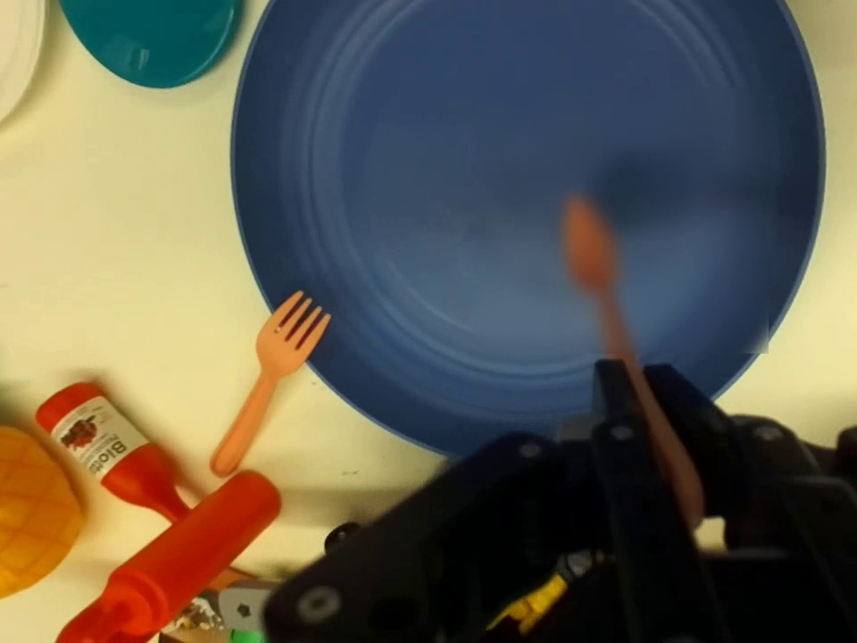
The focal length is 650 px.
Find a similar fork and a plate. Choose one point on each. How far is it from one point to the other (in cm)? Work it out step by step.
Similar fork: at (278, 358), depth ≈ 31.1 cm
Plate: at (478, 178), depth ≈ 30.2 cm
Difference across the image ≈ 12.7 cm
Depth difference = 31.1 − 30.2 = 0.9 cm
Total distance = √(difference across the image² + depth difference²) = √(12.7² + 0.9²) = 12.7 cm
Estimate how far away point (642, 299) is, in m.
0.30
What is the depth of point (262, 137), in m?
0.30
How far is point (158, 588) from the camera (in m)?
0.30
